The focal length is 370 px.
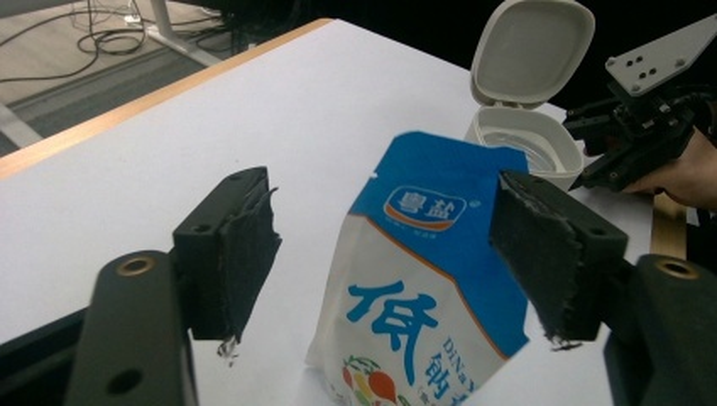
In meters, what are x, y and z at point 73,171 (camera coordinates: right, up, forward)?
(-0.251, 0.027, 0.321)

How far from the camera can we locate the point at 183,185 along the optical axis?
0.327 meters

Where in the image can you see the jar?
(525, 142)

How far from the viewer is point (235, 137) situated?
14.82 inches

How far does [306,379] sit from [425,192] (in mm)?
170

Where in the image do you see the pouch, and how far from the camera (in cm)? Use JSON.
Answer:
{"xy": [423, 279], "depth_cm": 13.3}

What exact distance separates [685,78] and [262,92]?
40.9 cm

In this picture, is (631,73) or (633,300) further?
(631,73)

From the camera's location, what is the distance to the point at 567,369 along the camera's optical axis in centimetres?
25.8

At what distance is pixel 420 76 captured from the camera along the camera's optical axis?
50.8 centimetres

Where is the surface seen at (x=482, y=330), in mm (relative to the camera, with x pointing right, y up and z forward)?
(42, -43, 121)

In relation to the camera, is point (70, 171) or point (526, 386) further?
point (70, 171)

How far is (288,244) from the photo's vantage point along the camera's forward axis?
298 mm

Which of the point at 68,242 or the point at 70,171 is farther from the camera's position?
the point at 70,171

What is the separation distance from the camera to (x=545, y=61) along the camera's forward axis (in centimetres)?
27.2

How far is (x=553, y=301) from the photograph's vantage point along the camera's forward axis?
0.078 meters

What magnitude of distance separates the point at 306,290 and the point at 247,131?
19.7cm

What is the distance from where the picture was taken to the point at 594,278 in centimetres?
7.1
